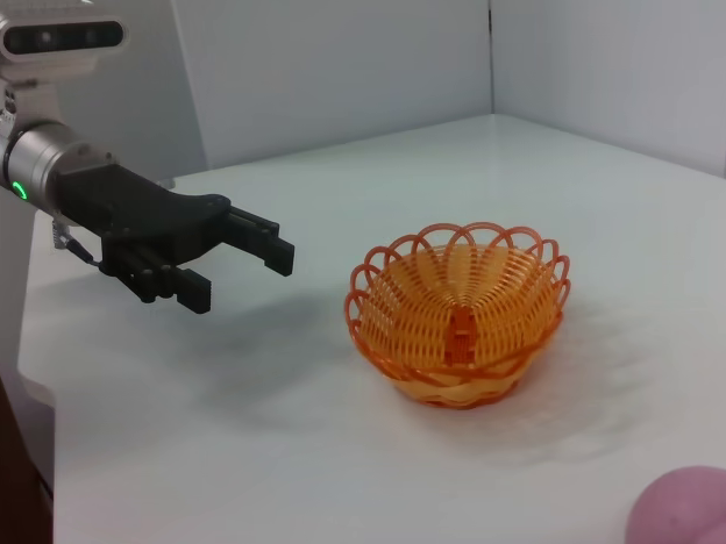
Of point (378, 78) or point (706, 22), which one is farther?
point (378, 78)

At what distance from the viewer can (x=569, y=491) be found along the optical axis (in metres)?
0.300

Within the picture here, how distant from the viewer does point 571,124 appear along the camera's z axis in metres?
0.829

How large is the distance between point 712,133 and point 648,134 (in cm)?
8.3

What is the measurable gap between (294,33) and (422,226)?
0.376m

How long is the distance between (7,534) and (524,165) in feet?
2.472

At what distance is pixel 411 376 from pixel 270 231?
0.454ft

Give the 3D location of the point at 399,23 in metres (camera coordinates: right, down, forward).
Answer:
(0.046, -0.314, 0.897)

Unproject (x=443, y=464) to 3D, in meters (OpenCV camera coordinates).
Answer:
(0.037, 0.089, 0.326)

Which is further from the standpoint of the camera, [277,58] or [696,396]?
[277,58]

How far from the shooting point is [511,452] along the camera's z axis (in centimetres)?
32.8

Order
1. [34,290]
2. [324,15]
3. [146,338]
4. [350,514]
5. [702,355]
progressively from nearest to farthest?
[350,514] < [702,355] < [146,338] < [34,290] < [324,15]

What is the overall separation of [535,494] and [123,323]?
1.056 ft

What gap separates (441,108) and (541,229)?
1.421 ft

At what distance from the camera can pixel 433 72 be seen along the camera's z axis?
0.936m

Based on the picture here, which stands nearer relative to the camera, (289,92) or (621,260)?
(621,260)

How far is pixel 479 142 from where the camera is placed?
0.844 m

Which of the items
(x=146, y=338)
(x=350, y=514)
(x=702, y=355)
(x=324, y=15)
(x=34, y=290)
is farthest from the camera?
(x=324, y=15)

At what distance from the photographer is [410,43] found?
2.989 ft

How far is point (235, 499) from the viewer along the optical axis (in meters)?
0.323

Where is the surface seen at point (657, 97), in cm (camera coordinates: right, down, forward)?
(28.8, -17.1, 69.1)

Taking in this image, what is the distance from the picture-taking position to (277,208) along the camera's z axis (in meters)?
0.704

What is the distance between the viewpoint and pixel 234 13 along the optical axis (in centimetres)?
82.8
